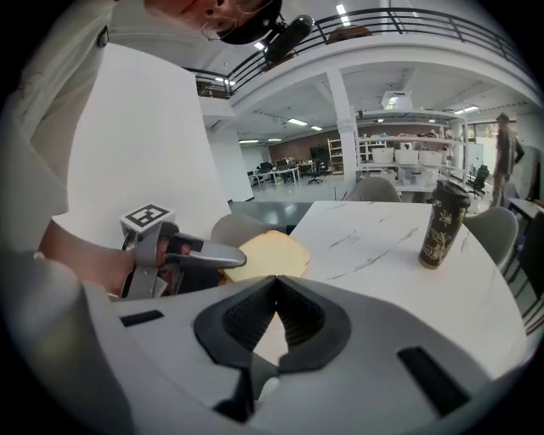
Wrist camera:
How far from the bread at (270, 253) is point (234, 104)? Tell me briefly.
Answer:
Around 378.2 cm, point to point.
Check which of the bread at (270, 253) and point (383, 203) is farther from the camera. Tell me briefly.
Answer:
point (383, 203)
Give the depth of point (233, 115) relative to the camera. Answer in a sentence.
Answer:
It's 265.4 cm away.
is the camera less than 160 cm away from point (183, 131)
Reply YES or NO.
Answer:
YES
Estimate the true distance between point (347, 235) and point (183, 131). Tell me briefly.
Answer:
122.5 cm or so.
Which object has the greater depth, point (234, 104) or point (347, 235)? Answer in a sentence.
Answer:
Point (234, 104), it's more distant.
Find the depth of point (188, 241). Tell me briefly.
Answer:
Roughly 15.4 cm.
Checking: how far is point (282, 132) from my camera right now? Tell me briefly.
Answer:
Approximately 512.6 cm.
